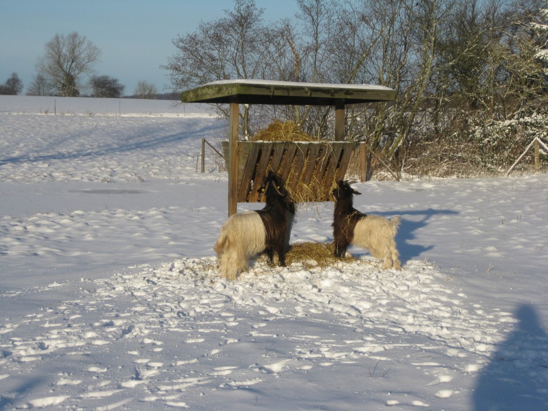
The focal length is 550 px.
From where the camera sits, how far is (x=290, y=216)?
7578mm

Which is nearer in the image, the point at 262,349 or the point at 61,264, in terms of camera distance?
the point at 262,349

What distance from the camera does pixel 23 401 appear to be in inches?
144

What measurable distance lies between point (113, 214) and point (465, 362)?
9.67 meters

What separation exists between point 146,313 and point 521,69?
2074 centimetres

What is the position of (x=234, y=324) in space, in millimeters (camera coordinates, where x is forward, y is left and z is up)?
(5359, 386, -1170)

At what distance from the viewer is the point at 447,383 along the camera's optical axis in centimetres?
400

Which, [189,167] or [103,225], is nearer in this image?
[103,225]

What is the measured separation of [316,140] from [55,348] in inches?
189

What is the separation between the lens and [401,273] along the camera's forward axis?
7207mm

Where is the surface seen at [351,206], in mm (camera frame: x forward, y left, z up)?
(7613, -1086, -19)

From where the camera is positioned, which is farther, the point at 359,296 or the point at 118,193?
the point at 118,193

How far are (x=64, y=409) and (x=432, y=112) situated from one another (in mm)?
22857

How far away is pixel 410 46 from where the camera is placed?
21.6 meters

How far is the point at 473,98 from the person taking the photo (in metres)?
23.2

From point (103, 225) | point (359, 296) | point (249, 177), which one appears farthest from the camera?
point (103, 225)

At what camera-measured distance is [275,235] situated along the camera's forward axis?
23.6ft

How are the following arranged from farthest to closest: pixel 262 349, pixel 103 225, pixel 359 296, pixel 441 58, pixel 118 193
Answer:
pixel 441 58 > pixel 118 193 > pixel 103 225 > pixel 359 296 > pixel 262 349

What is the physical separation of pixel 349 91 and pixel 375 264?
2454 mm

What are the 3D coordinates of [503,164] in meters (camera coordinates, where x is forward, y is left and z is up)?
(22.50, -9.48, 1.69)

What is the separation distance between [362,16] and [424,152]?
631cm

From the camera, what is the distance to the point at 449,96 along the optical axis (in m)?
23.0

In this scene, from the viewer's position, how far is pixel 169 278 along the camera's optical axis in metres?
7.07
